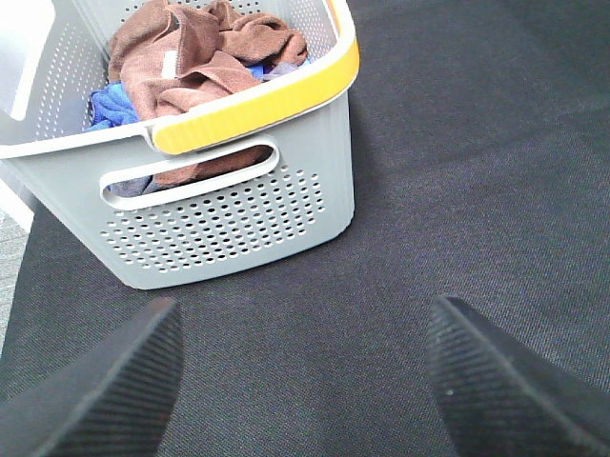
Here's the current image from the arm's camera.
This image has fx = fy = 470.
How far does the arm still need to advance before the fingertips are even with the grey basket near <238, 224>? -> The grey basket near <238, 224> is 24.1 centimetres ahead.
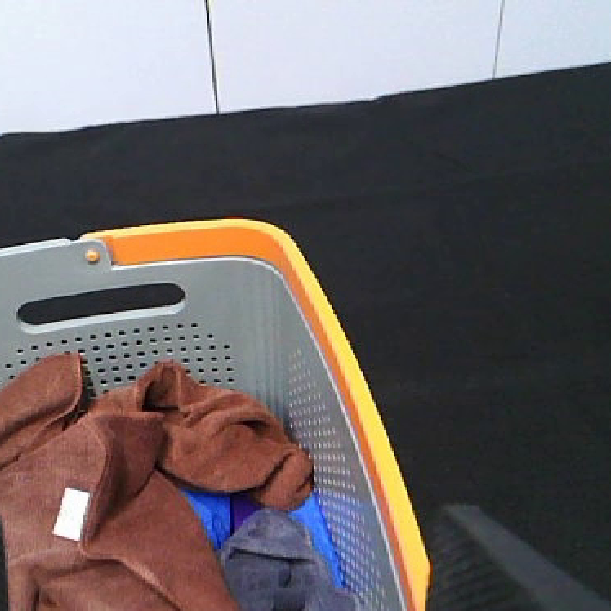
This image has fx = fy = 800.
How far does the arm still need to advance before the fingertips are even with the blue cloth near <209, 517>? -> The blue cloth is 33.5 centimetres ahead.
